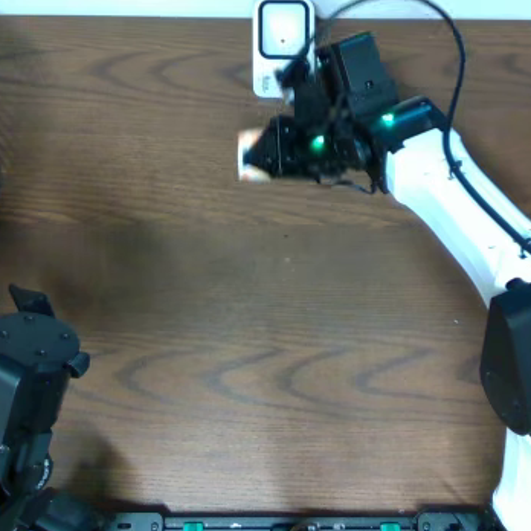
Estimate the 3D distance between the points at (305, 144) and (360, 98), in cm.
9.8
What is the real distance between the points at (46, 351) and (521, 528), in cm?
48.1
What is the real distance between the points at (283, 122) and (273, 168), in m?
0.050
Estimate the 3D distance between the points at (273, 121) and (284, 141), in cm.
2.4
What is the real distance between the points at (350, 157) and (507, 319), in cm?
24.4
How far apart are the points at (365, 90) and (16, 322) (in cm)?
39.2
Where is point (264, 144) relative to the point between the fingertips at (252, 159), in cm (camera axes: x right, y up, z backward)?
1.5, 1.2, 3.7
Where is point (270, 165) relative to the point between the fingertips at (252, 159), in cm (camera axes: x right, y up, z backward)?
2.1, -1.9, 8.5
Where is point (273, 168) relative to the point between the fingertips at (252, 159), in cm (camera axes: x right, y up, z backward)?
2.4, -2.5, 9.9
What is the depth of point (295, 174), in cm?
75.9
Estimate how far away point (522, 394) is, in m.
0.496
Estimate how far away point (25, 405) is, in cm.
42.9
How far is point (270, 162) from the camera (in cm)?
76.4
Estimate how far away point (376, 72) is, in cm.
66.2
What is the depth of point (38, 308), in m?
0.561
